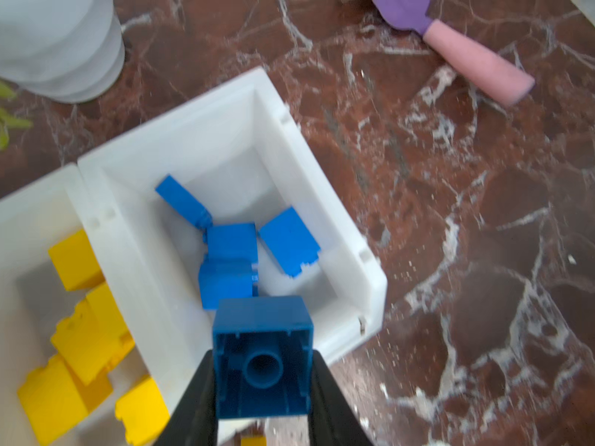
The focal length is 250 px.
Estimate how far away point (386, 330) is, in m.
0.213
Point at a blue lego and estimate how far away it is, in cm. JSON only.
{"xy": [247, 381], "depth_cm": 8.7}
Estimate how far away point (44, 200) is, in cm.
13.9
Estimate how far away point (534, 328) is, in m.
0.220
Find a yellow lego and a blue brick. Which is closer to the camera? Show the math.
Yellow lego: at (59, 401), depth ≈ 16.2 cm
Blue brick: at (170, 189), depth ≈ 18.6 cm
Comparison: 16.2 < 18.6
Closer to the camera: yellow lego
